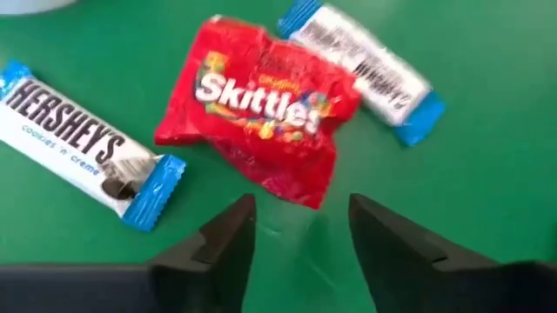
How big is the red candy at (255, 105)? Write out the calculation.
True size ~ 7.2 cm
Endpoints: (181, 73), (331, 139)
Size in the image = sqrt((331 - 181)**2 + (139 - 73)**2) = 164 px
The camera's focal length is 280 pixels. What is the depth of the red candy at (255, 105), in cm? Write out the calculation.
Distance = focal length * true size / size in the image = 280 * 7.2 / 164 = 12.3 cm
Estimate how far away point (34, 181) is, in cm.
11.9
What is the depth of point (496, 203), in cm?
14.0
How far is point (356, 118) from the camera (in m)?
0.142
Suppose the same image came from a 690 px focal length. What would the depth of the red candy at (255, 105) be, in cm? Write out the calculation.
Distance = focal length * true size / size in the image = 690 * 7.2 / 164 = 30.3 cm
